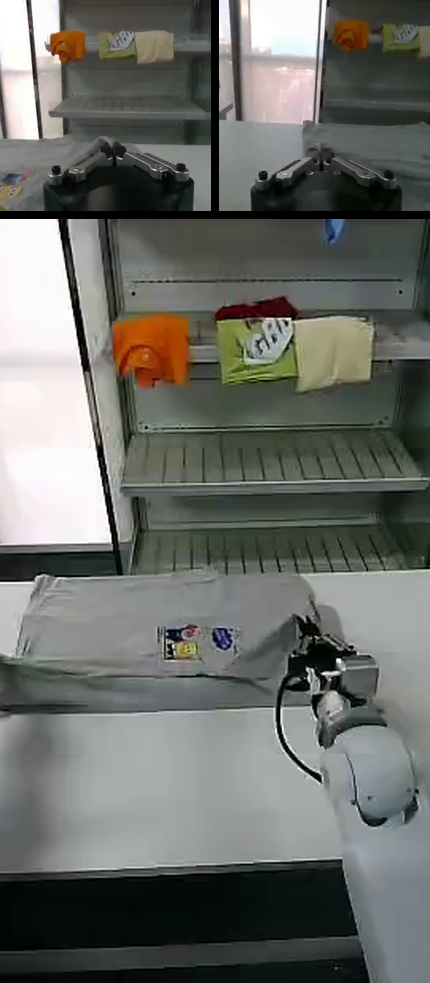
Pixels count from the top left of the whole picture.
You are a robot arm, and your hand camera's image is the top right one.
[request] Find the distance between the surface at [286, 23] and the camera.
[reply] 1.50 m
[request] Find the distance between the shirt at [399, 143] and the camera.
[reply] 0.47 m
[request] Find the distance between the surface at [307, 81] and the camera.
[reply] 1.62 m
[request] Find the distance between the surface at [407, 83] and the camera.
[reply] 1.48 m
[request] Find the distance between the surface at [352, 128] and the camera.
[reply] 0.54 m
[request] Find the distance between the surface at [240, 150] and the camera.
[reply] 0.38 m
